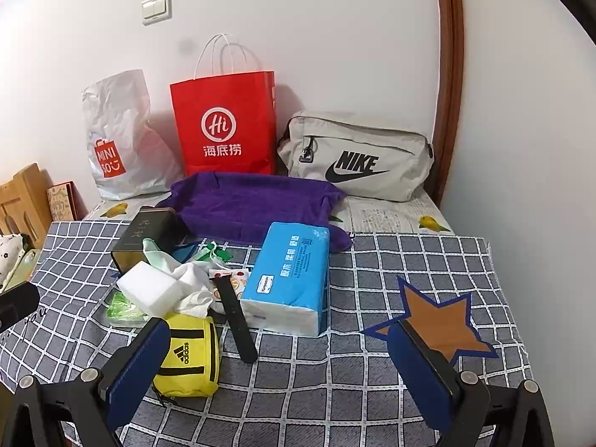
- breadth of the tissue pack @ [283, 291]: 89 millimeters
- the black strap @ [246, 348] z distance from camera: 279 millimeters
